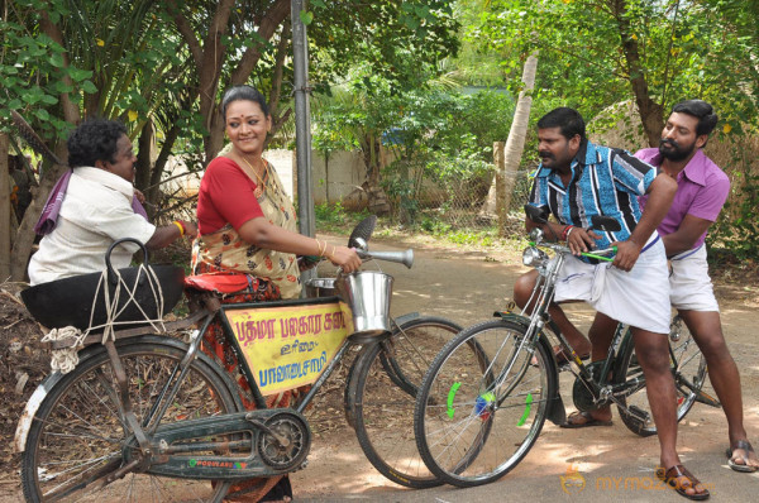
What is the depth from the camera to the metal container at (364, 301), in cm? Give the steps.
Edge pixels: (363, 270), (363, 340)
Real size parallel to the image plane ~ 31.3 cm
Apparent size = 340 - 270 = 70 px
Focal length ~ 690 px
Depth = focal length * real size / apparent size = 690 * 31.3 / 70 = 308.5 cm
